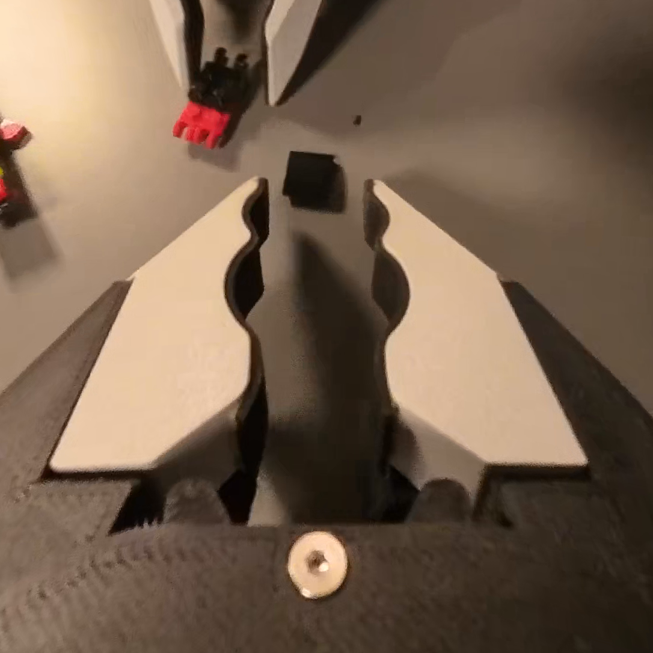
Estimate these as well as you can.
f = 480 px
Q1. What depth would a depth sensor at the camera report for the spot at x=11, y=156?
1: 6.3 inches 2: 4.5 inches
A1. 1

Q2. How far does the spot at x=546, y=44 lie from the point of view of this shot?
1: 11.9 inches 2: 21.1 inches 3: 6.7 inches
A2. 3

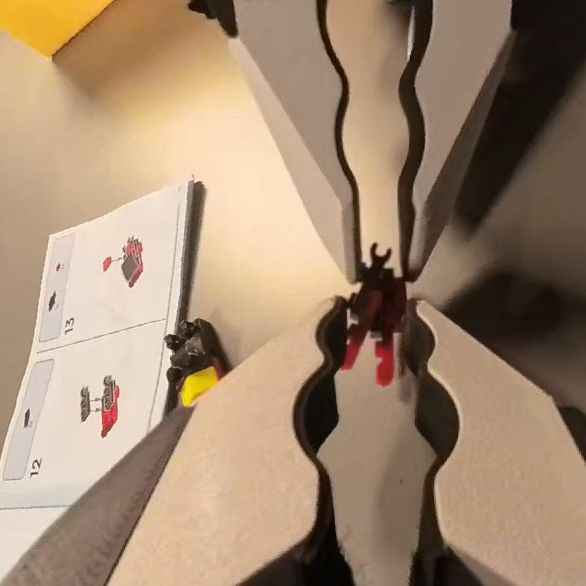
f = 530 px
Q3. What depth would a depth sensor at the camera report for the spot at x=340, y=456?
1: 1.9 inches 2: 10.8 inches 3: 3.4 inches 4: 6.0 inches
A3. 4

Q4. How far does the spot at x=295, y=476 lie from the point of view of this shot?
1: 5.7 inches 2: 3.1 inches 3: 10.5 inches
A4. 2

